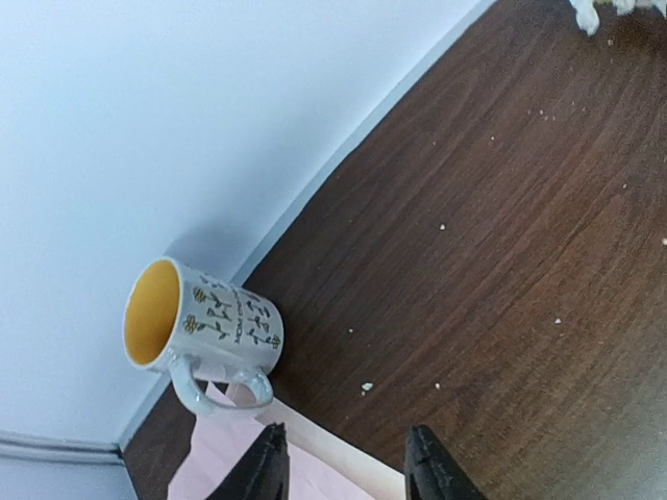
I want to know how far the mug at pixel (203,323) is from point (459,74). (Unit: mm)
336
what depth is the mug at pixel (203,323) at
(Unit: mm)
228
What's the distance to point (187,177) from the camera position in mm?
291
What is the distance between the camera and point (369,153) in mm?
340
